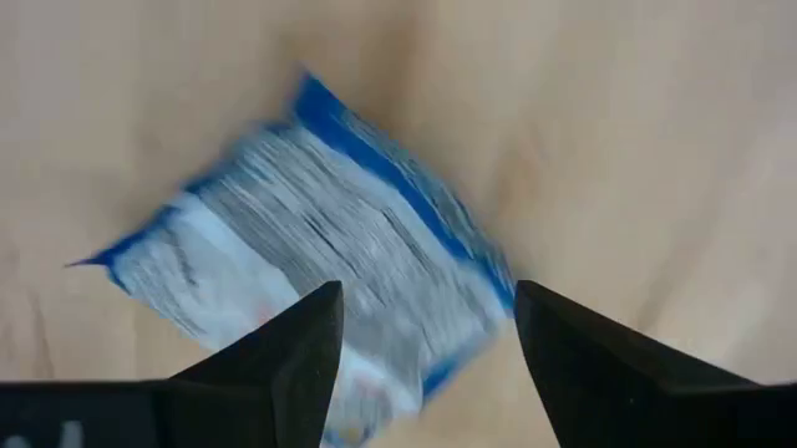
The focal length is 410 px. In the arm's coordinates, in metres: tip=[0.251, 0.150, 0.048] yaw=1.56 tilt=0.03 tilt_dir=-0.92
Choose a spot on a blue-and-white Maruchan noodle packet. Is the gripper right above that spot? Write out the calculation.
Blue-and-white Maruchan noodle packet: at (311, 260)
Spot straight below the gripper: (428, 228)
Gap right in the image ≈ -0.044 m
Gap up in the image ≈ -0.011 m
Image right, in the arm's axes = (cos(yaw), sin(yaw)) = (cos(1.56), sin(1.56)) = (0.011, 1.000)
Image up, in the arm's axes = (-sin(yaw), cos(yaw)) = (-1.000, 0.011)
Move = gap right · image right + gap up · image up = -0.044 · (0.011, 1.000) + (-0.011) · (-1.000, 0.011) = (0.011, -0.044) m
New position = tip + move = (0.251, 0.150) + (0.011, -0.044) = (0.262, 0.106) m
Distance to move = √(0.011² + (-0.044)²) = 0.045 m
Lined up (within 0.02 m)? 0.045 ≥ 0.02, so no
